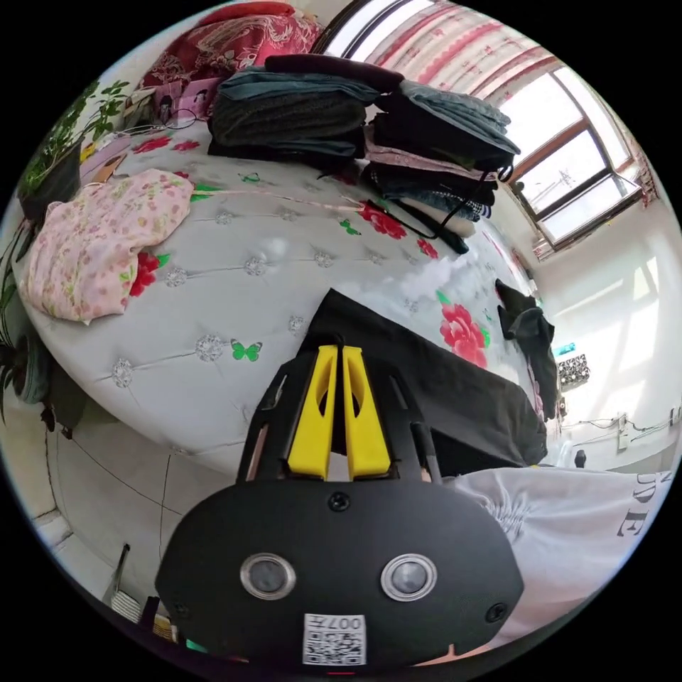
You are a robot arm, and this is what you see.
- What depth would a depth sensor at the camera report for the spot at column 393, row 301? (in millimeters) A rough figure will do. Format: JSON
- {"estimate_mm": 448}
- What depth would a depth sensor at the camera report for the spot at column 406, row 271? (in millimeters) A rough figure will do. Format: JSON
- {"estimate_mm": 514}
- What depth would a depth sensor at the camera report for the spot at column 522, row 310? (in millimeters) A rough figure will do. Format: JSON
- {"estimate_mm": 770}
